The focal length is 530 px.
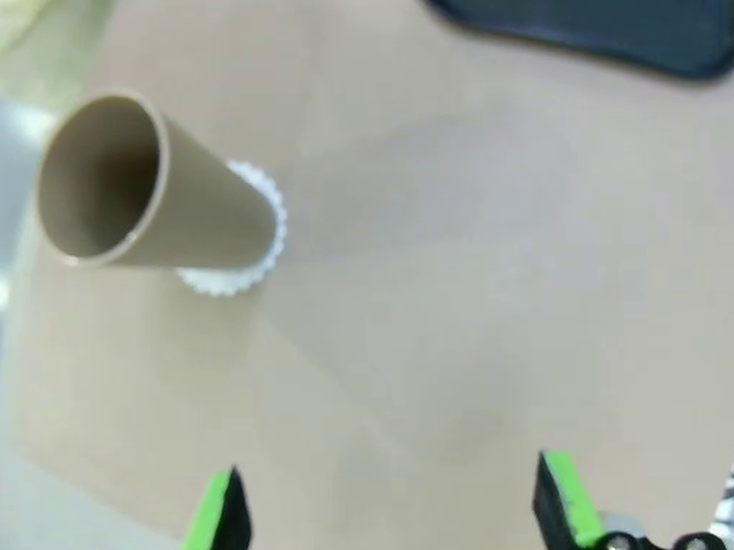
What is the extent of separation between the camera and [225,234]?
0.297 m

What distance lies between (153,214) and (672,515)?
0.372 metres

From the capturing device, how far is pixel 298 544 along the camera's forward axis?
349 mm

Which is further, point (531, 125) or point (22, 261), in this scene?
point (22, 261)

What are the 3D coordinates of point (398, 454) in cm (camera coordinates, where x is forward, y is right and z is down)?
(34.1, 2.2, 12.1)

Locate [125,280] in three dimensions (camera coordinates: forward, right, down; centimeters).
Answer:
(39.4, -19.4, 0.3)

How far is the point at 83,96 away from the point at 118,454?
1.064 feet

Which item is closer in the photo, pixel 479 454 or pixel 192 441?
pixel 479 454

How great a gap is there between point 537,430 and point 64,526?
162.7 cm

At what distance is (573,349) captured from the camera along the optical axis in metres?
0.325

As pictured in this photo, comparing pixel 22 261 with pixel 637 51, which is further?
pixel 22 261

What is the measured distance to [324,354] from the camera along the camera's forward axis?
0.357 metres

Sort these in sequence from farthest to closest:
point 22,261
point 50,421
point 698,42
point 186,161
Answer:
point 22,261 → point 50,421 → point 698,42 → point 186,161

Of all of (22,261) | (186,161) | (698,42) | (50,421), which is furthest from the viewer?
(22,261)

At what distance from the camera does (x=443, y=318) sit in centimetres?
34.4

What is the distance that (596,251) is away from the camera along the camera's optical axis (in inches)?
12.87

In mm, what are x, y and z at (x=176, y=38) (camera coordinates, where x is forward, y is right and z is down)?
(406, -163, -207)

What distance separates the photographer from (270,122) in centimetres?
38.0

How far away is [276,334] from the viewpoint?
1.197 ft

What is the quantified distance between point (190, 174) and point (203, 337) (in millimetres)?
174

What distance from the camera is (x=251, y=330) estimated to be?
369mm

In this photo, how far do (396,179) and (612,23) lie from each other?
0.667 feet

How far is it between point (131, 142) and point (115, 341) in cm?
19.2
